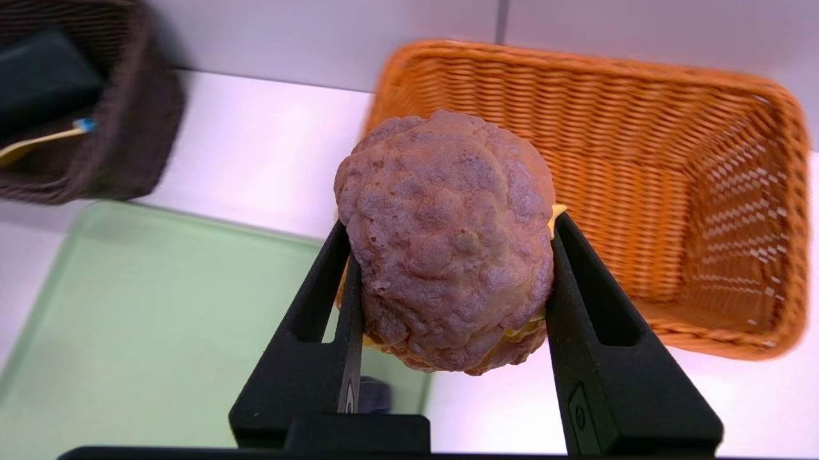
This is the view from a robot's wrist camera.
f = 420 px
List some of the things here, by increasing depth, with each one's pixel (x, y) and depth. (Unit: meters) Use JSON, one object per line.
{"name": "dark plastic object", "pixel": [620, 392], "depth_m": 0.075}
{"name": "orange wicker basket", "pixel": [689, 184], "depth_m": 0.342}
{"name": "dark brown wicker basket", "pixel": [137, 116], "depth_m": 0.372}
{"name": "green cutting board", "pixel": [146, 326], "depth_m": 0.381}
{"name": "dark plastic object", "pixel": [44, 77], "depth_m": 0.398}
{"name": "yellow utensil", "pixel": [12, 153], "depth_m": 0.418}

